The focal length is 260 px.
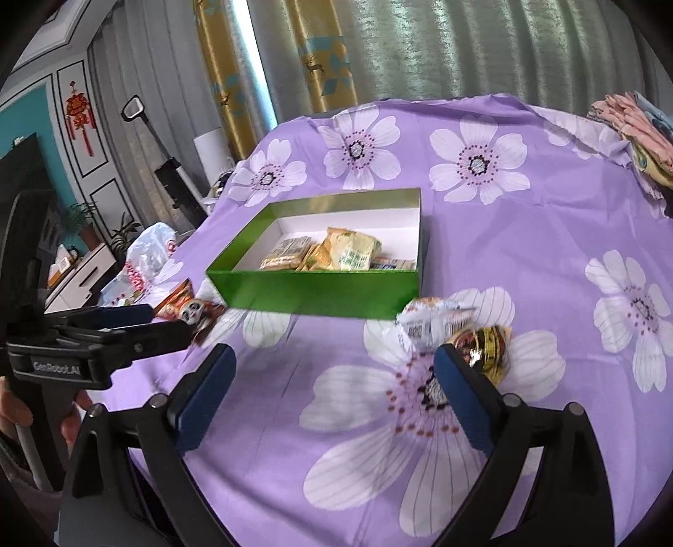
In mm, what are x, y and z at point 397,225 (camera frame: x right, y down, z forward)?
(98, -82, 413)

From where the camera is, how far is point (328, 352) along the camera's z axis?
0.259 metres

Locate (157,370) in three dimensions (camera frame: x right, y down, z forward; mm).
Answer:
(-245, 129, 270)

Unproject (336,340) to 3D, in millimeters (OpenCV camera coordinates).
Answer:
(-1, 70, 270)

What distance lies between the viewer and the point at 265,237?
440mm

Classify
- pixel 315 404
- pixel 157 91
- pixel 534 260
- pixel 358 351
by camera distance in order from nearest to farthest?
pixel 315 404
pixel 358 351
pixel 534 260
pixel 157 91

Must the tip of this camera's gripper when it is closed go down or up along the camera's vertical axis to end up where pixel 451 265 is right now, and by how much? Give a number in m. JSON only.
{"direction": "up", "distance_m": 0.049}

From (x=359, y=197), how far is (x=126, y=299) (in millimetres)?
868

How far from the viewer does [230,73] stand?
907 mm

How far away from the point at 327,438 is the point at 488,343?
0.150 m

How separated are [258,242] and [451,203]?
365 mm

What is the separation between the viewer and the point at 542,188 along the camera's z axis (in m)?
0.381

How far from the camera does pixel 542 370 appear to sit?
0.172 metres

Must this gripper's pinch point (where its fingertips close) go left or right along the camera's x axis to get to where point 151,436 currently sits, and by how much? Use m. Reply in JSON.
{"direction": "left", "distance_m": 0.053}

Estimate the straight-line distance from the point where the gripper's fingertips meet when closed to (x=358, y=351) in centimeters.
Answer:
13.2

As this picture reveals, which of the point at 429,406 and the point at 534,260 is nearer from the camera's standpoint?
the point at 429,406

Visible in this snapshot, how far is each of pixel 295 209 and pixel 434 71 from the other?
2.702 ft

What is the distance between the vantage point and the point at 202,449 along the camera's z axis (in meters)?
0.183

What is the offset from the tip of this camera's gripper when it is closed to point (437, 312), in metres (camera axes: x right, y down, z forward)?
(0.080, -0.005, 0.070)

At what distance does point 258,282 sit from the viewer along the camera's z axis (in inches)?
11.55

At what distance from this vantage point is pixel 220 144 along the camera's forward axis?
42.13 inches

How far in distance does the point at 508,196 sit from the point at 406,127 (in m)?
0.284

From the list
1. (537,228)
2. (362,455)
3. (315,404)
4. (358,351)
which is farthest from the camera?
(537,228)

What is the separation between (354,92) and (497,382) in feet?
3.712

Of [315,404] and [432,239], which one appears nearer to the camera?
[315,404]

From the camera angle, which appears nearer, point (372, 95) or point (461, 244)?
point (461, 244)

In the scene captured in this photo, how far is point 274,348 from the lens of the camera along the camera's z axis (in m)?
0.279
